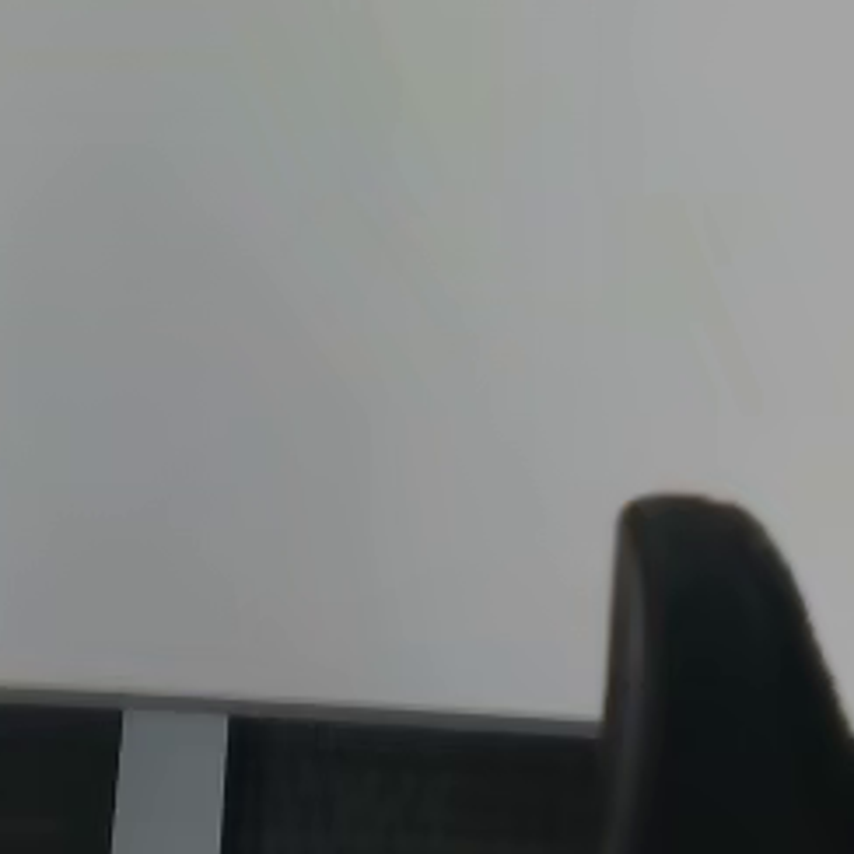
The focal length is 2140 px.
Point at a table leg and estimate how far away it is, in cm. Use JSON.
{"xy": [173, 750], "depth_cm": 131.3}
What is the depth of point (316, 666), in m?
0.471
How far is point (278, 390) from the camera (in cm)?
50.0
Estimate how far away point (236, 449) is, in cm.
49.4
